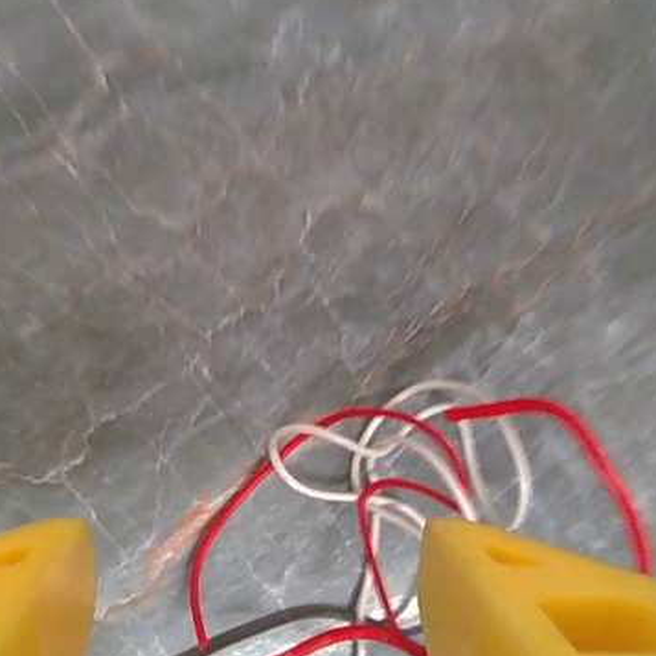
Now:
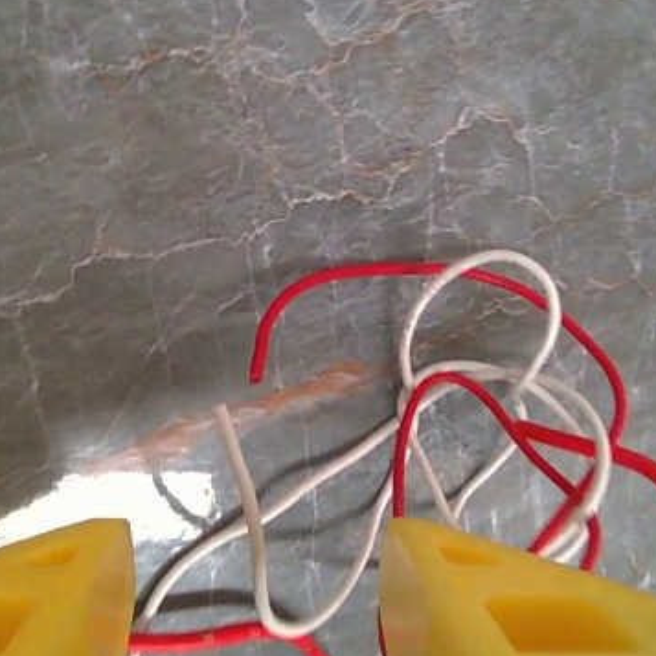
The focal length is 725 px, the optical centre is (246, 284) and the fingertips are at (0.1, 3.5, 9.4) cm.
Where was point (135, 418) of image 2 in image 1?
[168, 511]
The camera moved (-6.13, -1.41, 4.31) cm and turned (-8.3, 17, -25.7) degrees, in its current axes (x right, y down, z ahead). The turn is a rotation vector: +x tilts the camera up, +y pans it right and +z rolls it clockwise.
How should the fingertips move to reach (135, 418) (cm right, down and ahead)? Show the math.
Same point in image 1: (168, 511)
Lens distortion: small
Corrected for the turn = (168, 511) rotated by (8.3, -17, 25.7) degrees = (-128, 310)
Shift in x = -128 - 135 = -263 px
Pixels from centre = -128 - 246 = -374 px
Depth = (focal length * move right - pixels from centre * move ahead) / shift = (725 * (-6.13) - (-374) * 4.31) / (-263) = (-4444.25 - (-1611.94)) / (-263) = -2832.31 / (-263) = 10.8 cm
Right of the camera = (x - centre x) * depth / focal length = (135 - 246) * 10.8 / 725 = -1.7 cm
Down from the camera = (y - centre y) * depth / focal length = (418 - 284) * 10.8 / 725 = 2.0 cm
From the fingertips = (right, down, depth) - fingertips = (-1.7, 2.0, 10.8) - (0.1, 3.5, 9.4) = (-1.8, -1.5, 1.4) cm
Between the fingers? no
